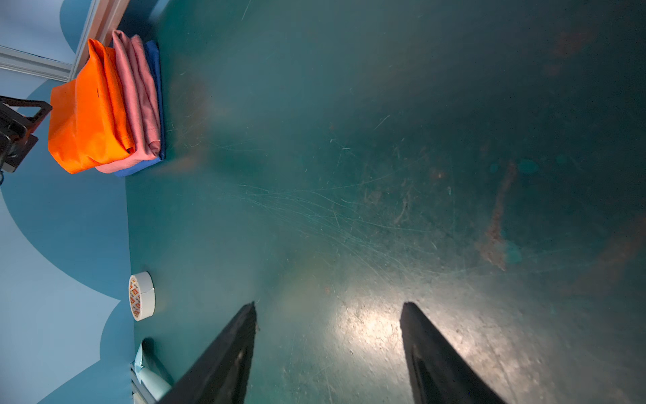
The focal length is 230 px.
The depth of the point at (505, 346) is 13.2 centimeters.
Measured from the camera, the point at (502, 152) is 13.0 centimeters away.
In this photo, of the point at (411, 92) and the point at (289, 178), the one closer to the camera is the point at (411, 92).
